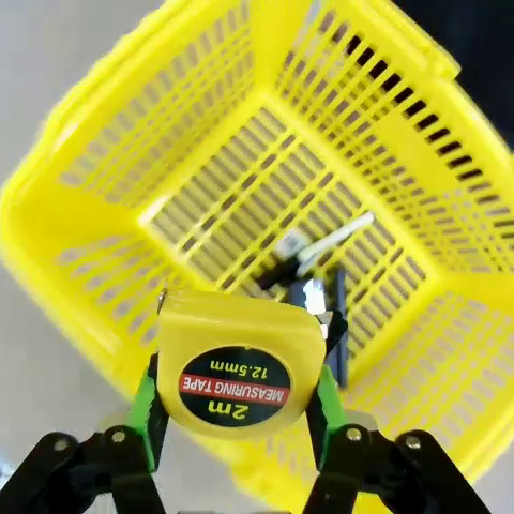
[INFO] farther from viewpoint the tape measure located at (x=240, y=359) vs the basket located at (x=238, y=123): The basket.
